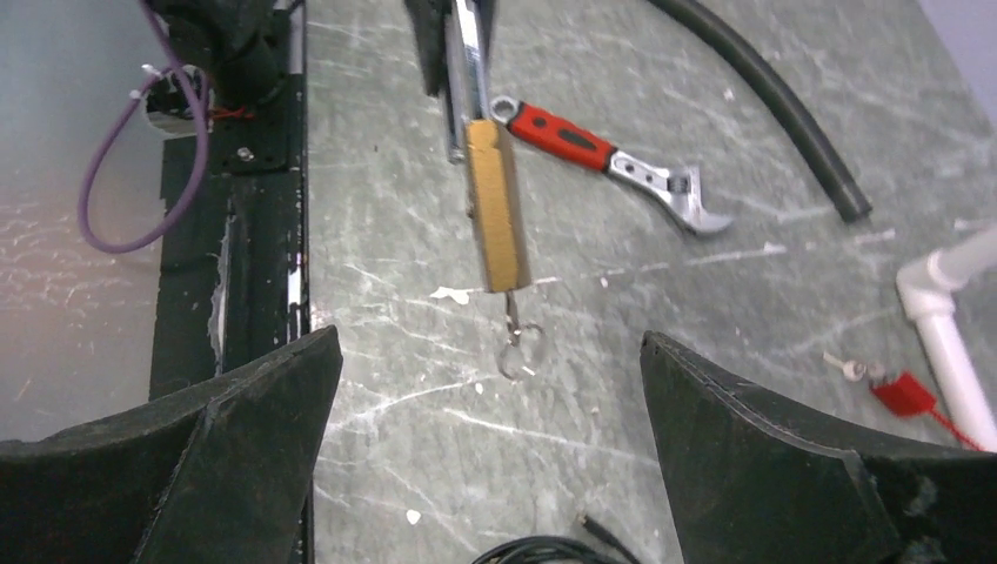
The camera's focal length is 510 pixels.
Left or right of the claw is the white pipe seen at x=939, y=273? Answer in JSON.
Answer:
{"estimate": "right"}
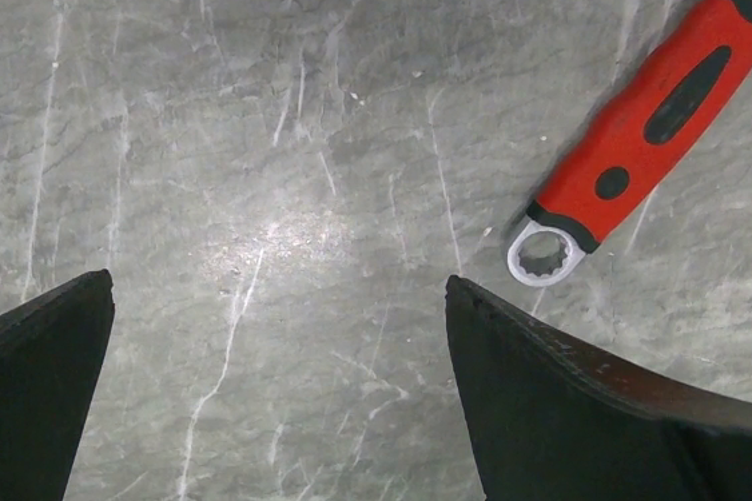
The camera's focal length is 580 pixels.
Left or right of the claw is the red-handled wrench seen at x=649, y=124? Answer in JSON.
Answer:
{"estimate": "right"}
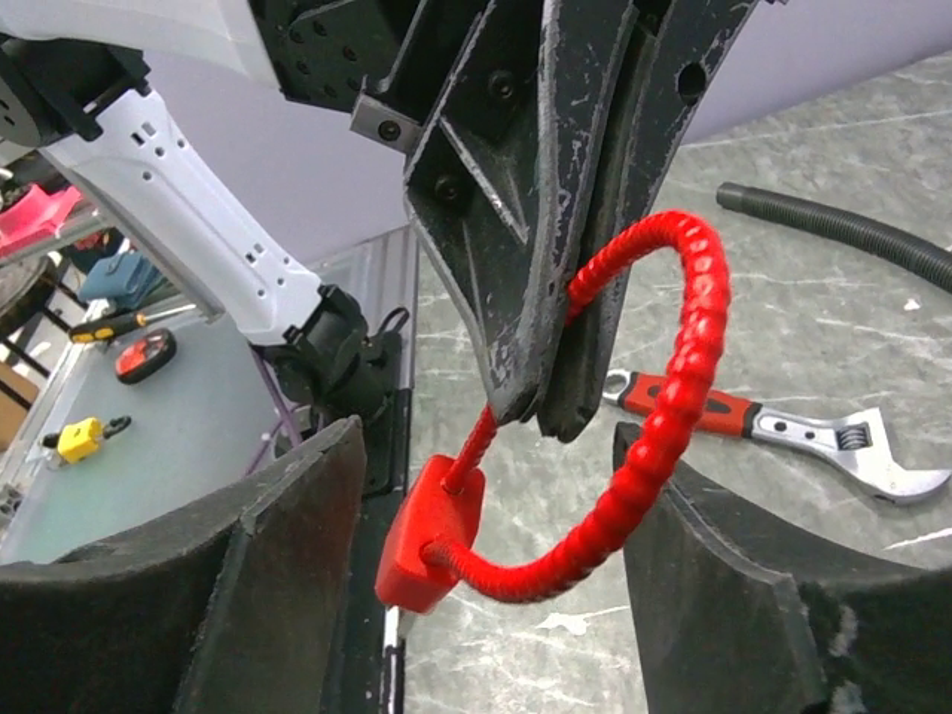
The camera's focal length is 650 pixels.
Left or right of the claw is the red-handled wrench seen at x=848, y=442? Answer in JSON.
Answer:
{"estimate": "right"}
